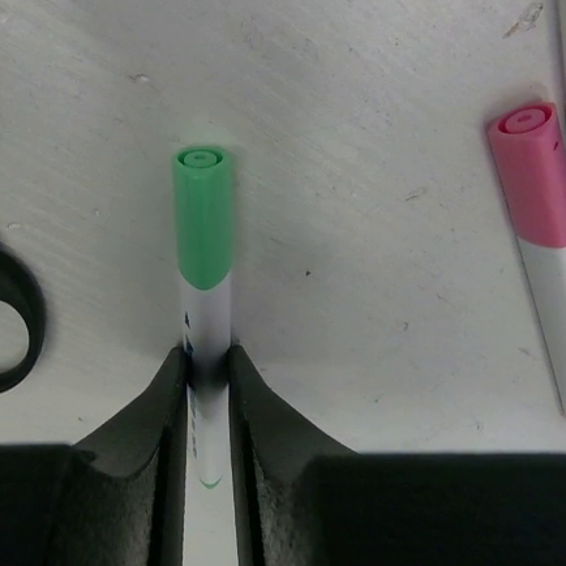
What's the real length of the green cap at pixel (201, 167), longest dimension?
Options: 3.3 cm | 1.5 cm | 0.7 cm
3.3 cm
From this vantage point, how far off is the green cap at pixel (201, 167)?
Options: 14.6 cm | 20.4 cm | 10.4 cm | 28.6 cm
10.4 cm
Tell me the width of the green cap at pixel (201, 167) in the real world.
1.3 cm
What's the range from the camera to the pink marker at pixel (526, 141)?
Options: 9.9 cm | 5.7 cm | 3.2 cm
9.9 cm
